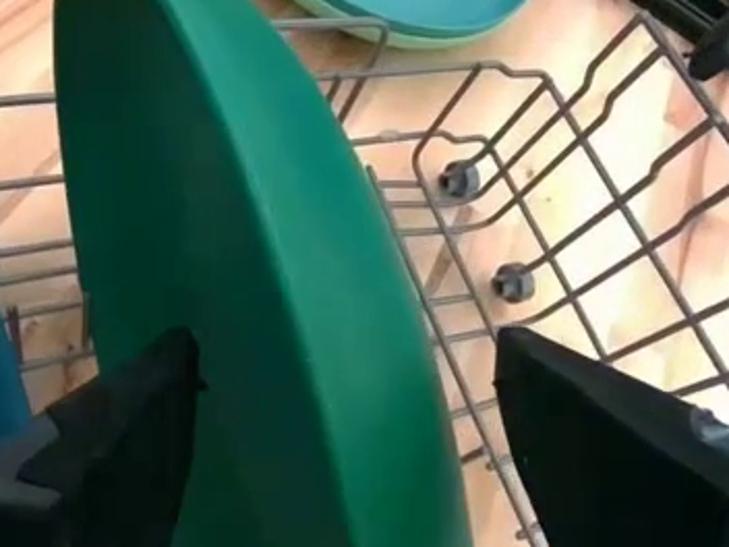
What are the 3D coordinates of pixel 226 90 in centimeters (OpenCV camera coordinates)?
(-1.9, -2.6, 9.1)

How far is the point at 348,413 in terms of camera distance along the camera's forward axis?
0.09 metres

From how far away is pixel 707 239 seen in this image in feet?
1.84

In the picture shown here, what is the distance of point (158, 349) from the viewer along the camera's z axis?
0.09 metres

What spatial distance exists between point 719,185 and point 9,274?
0.56 meters

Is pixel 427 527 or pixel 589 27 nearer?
pixel 427 527

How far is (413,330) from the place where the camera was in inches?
3.90

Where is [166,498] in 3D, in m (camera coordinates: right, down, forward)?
(-0.026, 0.029, 0.086)

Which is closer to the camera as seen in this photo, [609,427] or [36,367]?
[609,427]

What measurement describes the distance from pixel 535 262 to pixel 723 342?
175 millimetres

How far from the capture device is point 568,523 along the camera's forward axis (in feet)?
0.29

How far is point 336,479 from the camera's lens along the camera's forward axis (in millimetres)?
82

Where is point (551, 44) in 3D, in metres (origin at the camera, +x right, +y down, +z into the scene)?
(0.157, -0.195, 0.578)

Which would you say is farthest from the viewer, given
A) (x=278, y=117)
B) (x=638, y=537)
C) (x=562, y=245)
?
(x=562, y=245)

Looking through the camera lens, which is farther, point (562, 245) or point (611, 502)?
point (562, 245)

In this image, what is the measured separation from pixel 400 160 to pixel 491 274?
98mm

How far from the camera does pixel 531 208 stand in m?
0.50

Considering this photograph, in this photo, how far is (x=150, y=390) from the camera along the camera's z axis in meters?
0.08

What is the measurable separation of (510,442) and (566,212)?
0.43 m

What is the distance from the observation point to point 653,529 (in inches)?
2.87

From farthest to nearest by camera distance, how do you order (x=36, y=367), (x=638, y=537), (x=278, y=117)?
1. (x=36, y=367)
2. (x=278, y=117)
3. (x=638, y=537)

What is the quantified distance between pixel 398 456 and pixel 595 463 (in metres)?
0.02

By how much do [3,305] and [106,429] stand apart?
0.990 feet
